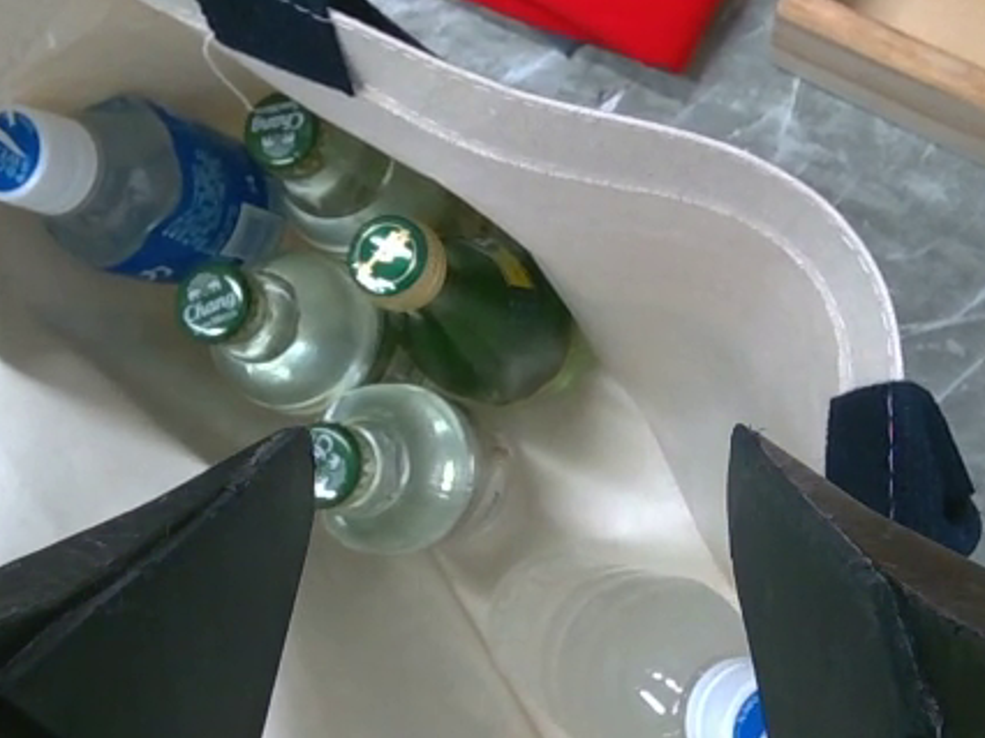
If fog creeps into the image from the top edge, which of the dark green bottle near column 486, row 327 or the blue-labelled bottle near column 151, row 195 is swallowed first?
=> the blue-labelled bottle
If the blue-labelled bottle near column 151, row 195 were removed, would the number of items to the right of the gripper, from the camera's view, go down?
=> no
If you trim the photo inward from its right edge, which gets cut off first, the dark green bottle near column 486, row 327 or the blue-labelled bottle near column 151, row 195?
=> the dark green bottle
